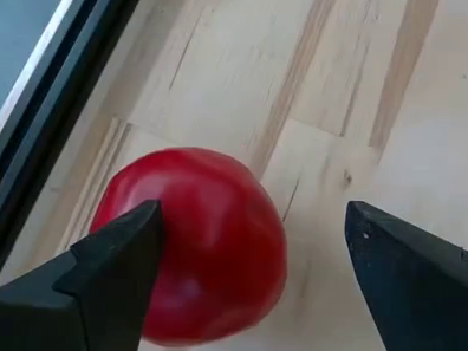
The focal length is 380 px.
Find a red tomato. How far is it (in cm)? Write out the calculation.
Location: (222, 273)
Edge pixels: (149, 155), (238, 330)
Span in pixels = √((238 - 149)² + (330 - 155)²) = 196 px
True span ≈ 6.1 cm
Distance = focal length × true span / span in pixels = 380 × 6.1 / 196 = 11.8 cm
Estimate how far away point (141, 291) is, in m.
0.09
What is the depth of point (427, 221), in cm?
14.6
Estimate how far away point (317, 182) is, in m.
0.16
